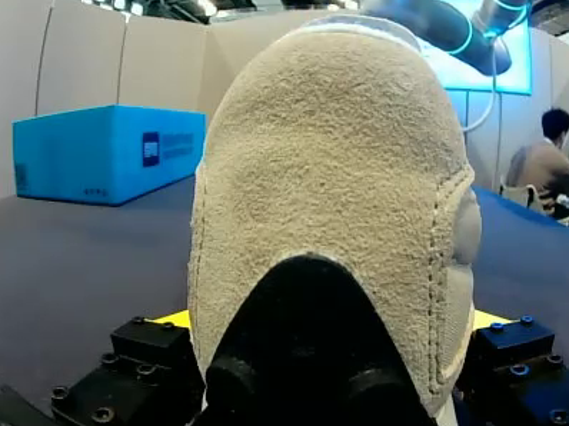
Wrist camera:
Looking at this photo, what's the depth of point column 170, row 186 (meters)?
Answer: 0.529 m
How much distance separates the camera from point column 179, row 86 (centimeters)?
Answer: 249.7 cm
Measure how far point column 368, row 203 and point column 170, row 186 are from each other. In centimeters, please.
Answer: 52.6 cm
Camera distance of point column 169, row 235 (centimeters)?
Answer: 29.5 cm
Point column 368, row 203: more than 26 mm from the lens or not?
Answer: Yes
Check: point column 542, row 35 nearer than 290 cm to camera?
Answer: Yes
